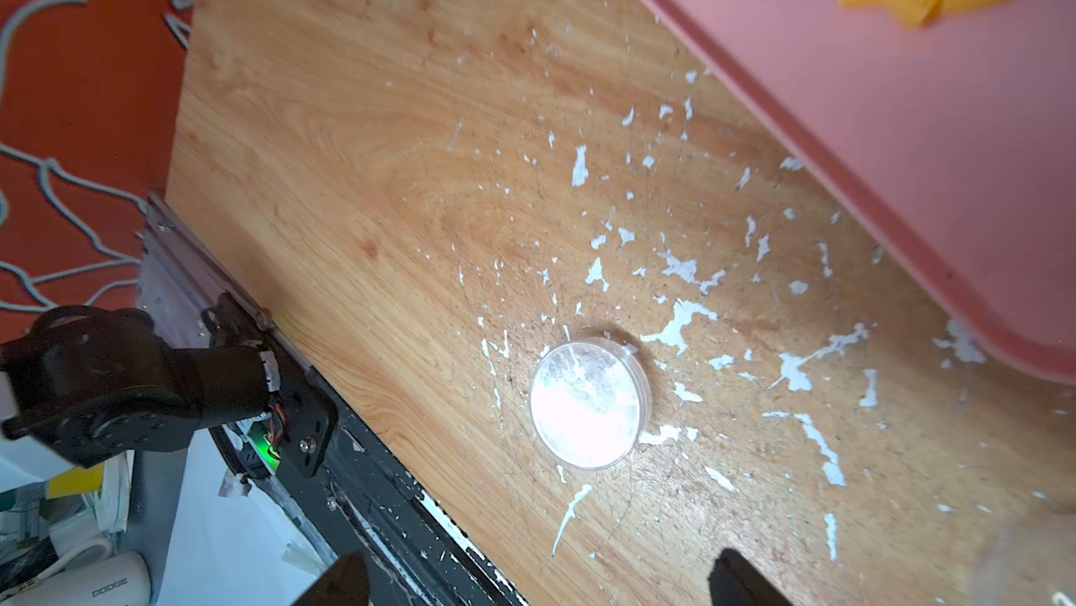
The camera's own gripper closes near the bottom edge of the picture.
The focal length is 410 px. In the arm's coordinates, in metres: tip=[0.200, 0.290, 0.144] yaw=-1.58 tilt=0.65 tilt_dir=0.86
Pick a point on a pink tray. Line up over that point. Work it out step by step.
Pink tray: pixel (970, 128)
Spot straight below the gripper: (675, 430)
Error right in the image: about 0.102 m
Error up in the image: about 0.117 m
Image right, in the arm's axes = (cos(yaw), sin(yaw)) = (cos(-1.58), sin(-1.58)) = (-0.009, -1.000)
Image up, in the arm's axes = (-sin(yaw), cos(yaw)) = (1.000, -0.009)
Move = error right * image right + error up * image up = 0.102 * (-0.009, -1.000) + 0.117 * (1.000, -0.009) = (0.116, -0.103) m
Goal = tip + move = (0.200, 0.290) + (0.116, -0.103) = (0.316, 0.187) m
Length of the move = sqrt(0.116^2 + (-0.103)^2) = 0.155 m
Lined up already (within 0.02 m)? 0.155 >= 0.02, so no
